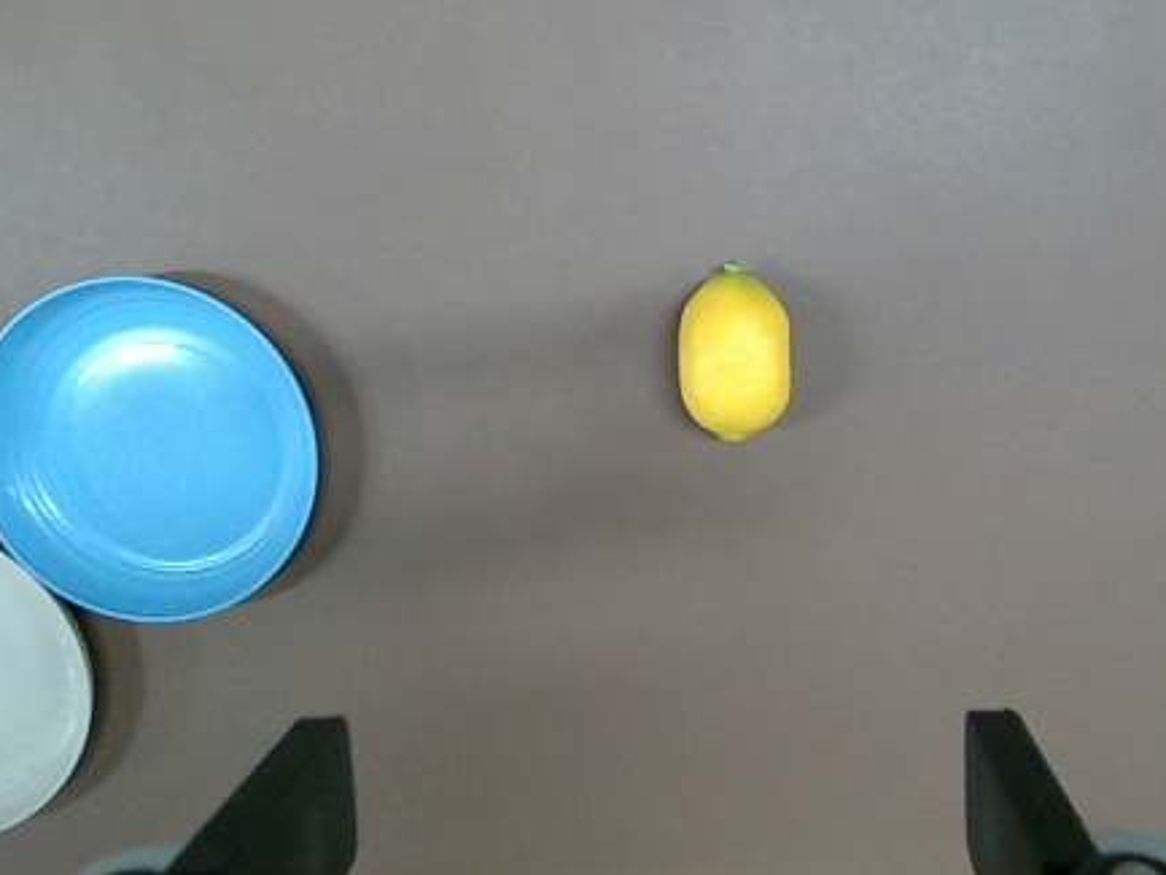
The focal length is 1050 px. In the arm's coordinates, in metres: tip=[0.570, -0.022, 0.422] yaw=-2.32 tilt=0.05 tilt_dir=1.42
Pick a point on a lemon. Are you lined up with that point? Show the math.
Lemon: at (733, 332)
Where the gripper would land: (733, 362)
Offset right in the picture ≈ 0.000 m
Offset up in the picture ≈ 0.015 m
Picture right, in the arm's axes = (cos(yaw), sin(yaw)) = (cos(-2.32), sin(-2.32)) = (-0.681, -0.732)
Picture up, in the arm's axes = (-sin(yaw), cos(yaw)) = (0.732, -0.681)
Move = offset right * picture right + offset up * picture up = 0.000 * (-0.681, -0.732) + 0.015 * (0.732, -0.681) = (0.011, -0.010) m
Target = tip + move = (0.570, -0.022) + (0.011, -0.010) = (0.581, -0.032) m
Length of the move = sqrt(0.011^2 + (-0.010)^2) = 0.015 m
Lined up (within 0.02 m)? 0.015 < 0.02, so yes
